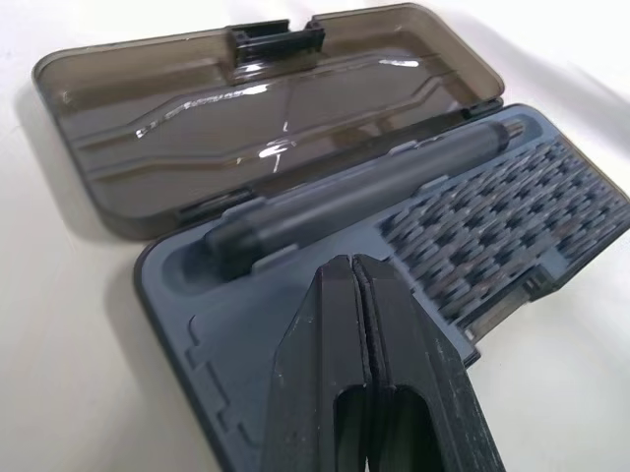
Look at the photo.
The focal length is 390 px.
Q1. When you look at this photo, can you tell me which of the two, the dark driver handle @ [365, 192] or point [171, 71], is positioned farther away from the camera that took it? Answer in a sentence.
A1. Of the dark driver handle @ [365, 192] and point [171, 71], the camera is farther from point [171, 71].

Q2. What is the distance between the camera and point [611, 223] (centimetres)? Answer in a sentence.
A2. Point [611, 223] appears at a camera distance of 15.6 cm.

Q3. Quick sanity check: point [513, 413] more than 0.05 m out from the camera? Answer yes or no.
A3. yes

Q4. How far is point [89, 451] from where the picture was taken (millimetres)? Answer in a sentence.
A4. Point [89, 451] is at a depth of 89 mm.

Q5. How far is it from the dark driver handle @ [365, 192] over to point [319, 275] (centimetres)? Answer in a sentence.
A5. distance from the dark driver handle @ [365, 192] to point [319, 275] is roughly 5.3 cm

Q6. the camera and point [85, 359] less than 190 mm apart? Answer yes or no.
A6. yes

